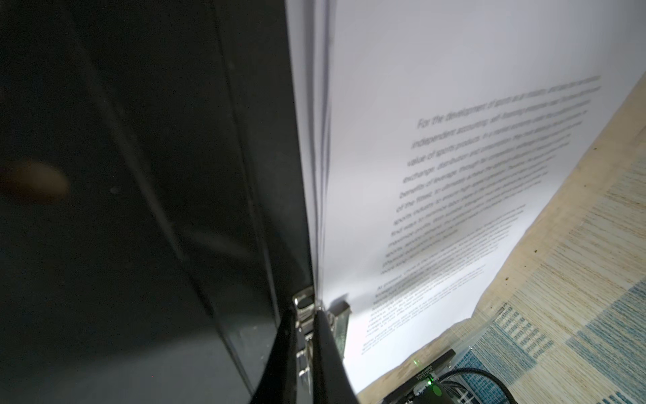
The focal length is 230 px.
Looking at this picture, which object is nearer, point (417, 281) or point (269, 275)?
point (269, 275)

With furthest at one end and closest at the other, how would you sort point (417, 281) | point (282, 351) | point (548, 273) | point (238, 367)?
point (548, 273) > point (417, 281) > point (238, 367) > point (282, 351)

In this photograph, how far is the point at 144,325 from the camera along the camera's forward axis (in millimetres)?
65

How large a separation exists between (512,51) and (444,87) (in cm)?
2.9

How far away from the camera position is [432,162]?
8.2 cm

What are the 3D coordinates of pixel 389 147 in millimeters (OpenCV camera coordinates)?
(24, -14, 69)

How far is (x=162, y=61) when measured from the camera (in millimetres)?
38

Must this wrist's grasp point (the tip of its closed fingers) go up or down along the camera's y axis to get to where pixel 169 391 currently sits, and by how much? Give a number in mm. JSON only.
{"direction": "down", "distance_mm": 19}

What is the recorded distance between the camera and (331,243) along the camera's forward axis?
0.265 ft

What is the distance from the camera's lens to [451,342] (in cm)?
41.0

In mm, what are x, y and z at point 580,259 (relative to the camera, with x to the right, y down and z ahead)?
(534, 118, 448)

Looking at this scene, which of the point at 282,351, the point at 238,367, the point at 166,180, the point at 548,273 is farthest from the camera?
the point at 548,273

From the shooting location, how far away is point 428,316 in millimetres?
200

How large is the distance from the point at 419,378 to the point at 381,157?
1.627 ft

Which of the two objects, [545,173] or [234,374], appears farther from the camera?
[545,173]

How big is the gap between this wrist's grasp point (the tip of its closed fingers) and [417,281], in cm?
8.1

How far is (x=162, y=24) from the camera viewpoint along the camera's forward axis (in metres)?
0.036

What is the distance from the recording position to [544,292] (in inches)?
19.62

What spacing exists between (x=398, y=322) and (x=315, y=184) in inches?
5.84

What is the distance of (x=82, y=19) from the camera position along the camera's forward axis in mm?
32

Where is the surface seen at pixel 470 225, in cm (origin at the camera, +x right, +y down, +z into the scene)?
(9.3, 1.6, 13.1)

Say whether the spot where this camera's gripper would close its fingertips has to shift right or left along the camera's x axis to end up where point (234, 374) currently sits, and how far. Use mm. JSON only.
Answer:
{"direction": "left", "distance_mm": 34}

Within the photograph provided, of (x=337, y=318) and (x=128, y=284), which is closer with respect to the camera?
(x=128, y=284)

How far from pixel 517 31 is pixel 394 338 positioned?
0.194 meters

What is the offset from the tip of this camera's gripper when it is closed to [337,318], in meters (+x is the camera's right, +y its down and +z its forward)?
(0.013, 0.004, 0.014)

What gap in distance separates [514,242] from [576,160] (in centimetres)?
8.3

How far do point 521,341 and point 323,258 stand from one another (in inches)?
29.32
